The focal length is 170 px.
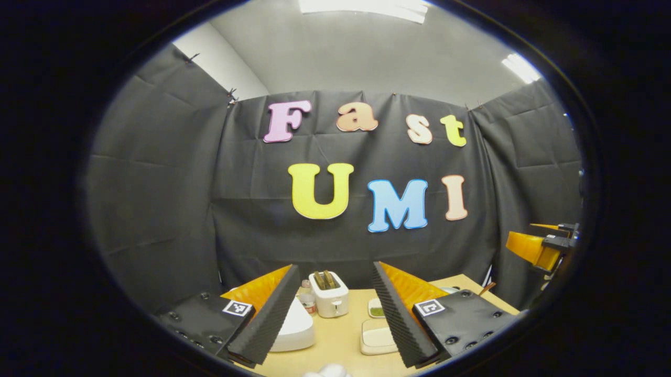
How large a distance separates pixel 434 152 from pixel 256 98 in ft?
3.395

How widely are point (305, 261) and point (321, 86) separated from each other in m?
2.268

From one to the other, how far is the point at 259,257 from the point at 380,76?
2.297 meters

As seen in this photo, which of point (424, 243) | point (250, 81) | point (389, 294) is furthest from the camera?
point (250, 81)

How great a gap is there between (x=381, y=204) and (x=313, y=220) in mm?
305

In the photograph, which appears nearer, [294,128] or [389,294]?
[389,294]

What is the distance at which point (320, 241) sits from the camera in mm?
695

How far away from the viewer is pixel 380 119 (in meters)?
0.732

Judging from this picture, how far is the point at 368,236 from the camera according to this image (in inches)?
27.51

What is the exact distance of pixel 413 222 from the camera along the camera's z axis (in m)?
0.699

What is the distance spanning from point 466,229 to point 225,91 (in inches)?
69.83

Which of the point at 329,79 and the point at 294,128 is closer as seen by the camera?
the point at 294,128

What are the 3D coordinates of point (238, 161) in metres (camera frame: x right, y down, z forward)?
(-0.481, -0.165, 0.723)

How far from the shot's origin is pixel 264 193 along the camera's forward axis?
0.715m

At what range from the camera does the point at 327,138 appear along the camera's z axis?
0.731 metres

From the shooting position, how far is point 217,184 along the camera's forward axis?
2.336 ft

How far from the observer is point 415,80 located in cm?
141.8

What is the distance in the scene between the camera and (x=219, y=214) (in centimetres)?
69.8

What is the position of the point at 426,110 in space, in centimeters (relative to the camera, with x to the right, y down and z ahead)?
(51.4, -51.3, 73.4)

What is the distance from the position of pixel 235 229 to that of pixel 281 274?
0.740 metres

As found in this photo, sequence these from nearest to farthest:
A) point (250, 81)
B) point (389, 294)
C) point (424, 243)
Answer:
point (389, 294) → point (424, 243) → point (250, 81)

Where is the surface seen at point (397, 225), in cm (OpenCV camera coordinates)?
(28.1, 17.8, 70.3)

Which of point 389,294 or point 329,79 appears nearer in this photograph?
point 389,294
